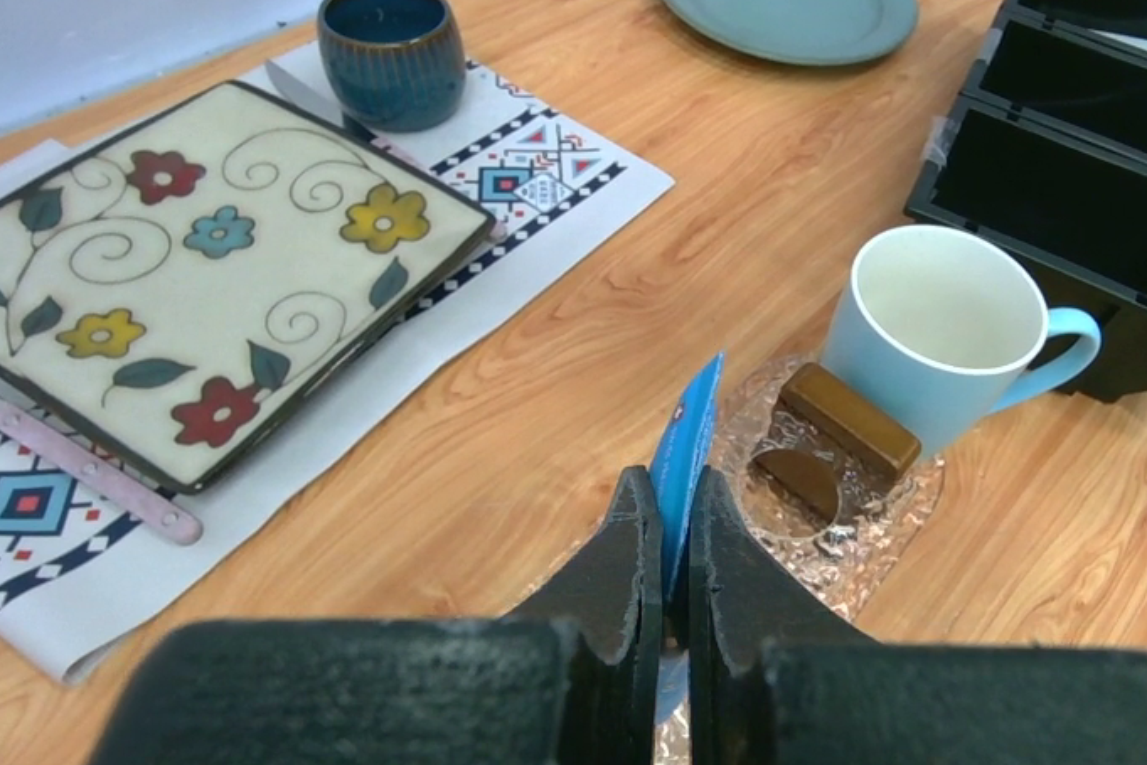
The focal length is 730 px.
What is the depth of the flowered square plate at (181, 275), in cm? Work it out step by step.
Real size ≈ 21.1 cm
Edge pixels: (35, 399), (338, 131)
Size in pixels = √((338 − 35)² + (399 − 131)²) = 405 px
Depth = focal length × real size ÷ size in pixels = 730 × 21.1 ÷ 405 = 38.0 cm
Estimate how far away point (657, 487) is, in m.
0.13
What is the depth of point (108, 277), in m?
0.37
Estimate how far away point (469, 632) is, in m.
0.03
